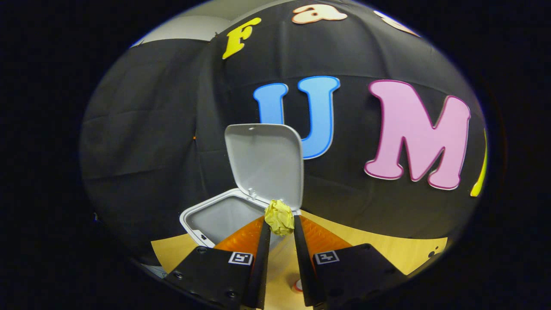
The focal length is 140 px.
deeper object, the point at x=307, y=182 vs the point at x=252, y=190: the point at x=307, y=182
the point at x=366, y=242 distance to camera: 360 mm
distance from camera to the point at x=230, y=122: 689 mm
range the point at x=307, y=182 to the point at x=230, y=122: 535 mm
the point at x=356, y=207 rearward offset from the point at x=283, y=220: 287 mm
the point at x=288, y=91 range from camera: 406 mm
distance from the point at x=288, y=91 to the point at x=283, y=220: 436 mm
